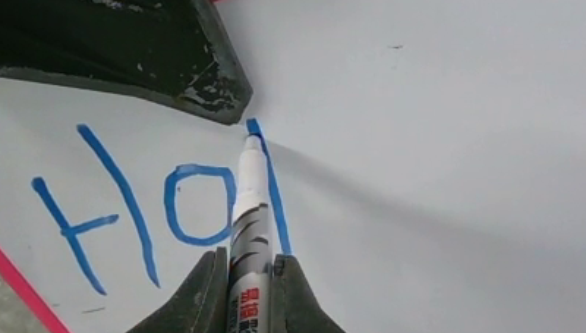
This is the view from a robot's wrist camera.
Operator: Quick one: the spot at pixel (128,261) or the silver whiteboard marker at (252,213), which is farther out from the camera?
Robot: The spot at pixel (128,261) is further.
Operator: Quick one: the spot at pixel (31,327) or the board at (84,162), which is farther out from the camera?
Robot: The spot at pixel (31,327) is further.
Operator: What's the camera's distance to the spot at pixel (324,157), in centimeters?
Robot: It's 19.3cm away.
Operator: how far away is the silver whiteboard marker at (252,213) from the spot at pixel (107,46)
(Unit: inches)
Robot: Roughly 2.1in in a straight line.
